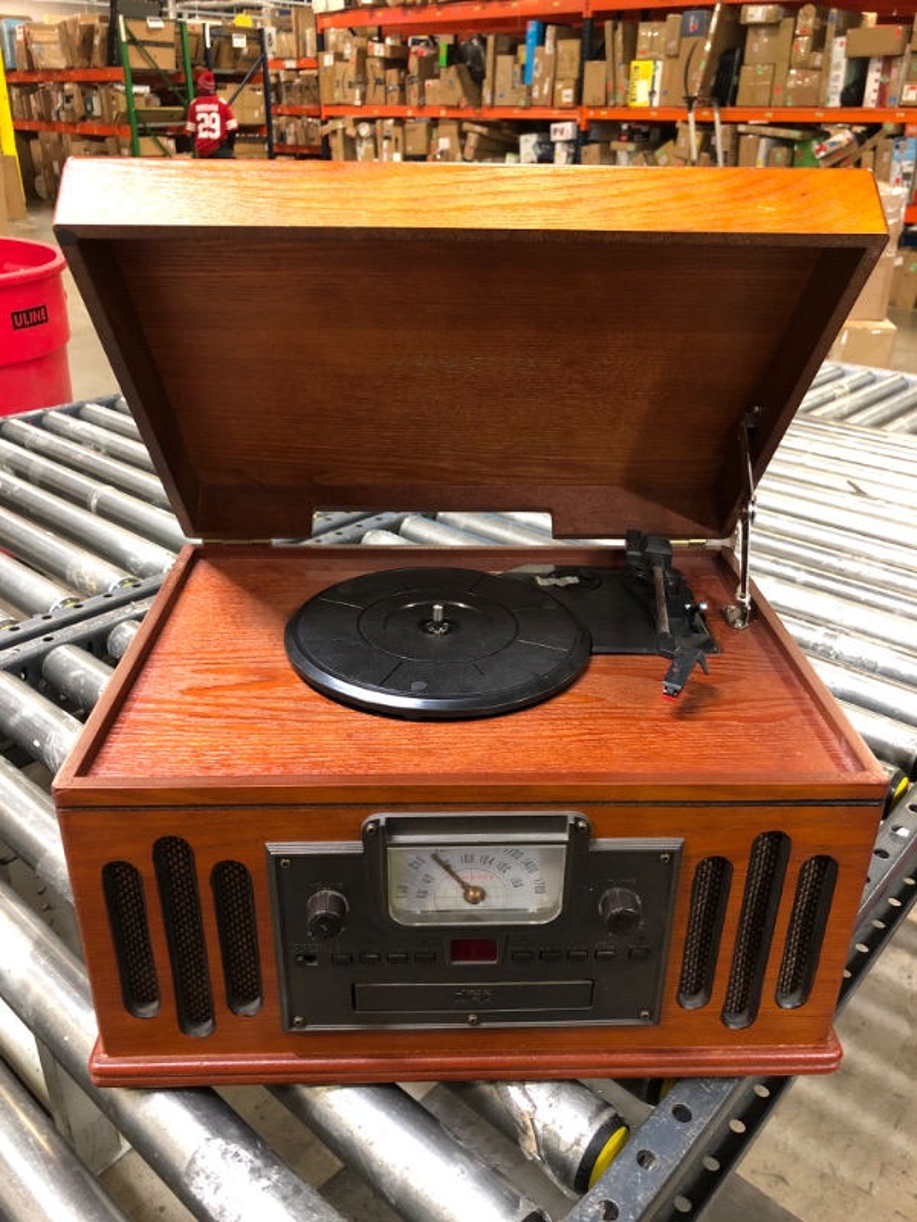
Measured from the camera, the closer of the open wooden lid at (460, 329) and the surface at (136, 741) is the surface at (136, 741).
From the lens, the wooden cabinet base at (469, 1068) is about 32.0 inches away.
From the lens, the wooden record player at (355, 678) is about 32.8 inches away.
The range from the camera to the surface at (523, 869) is 30.4 inches.
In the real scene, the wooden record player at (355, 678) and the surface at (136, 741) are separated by 4.9 inches, point to point.
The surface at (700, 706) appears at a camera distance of 33.0 inches.
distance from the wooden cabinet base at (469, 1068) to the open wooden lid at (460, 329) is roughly 17.2 inches
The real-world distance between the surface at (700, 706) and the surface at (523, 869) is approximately 5.7 inches.
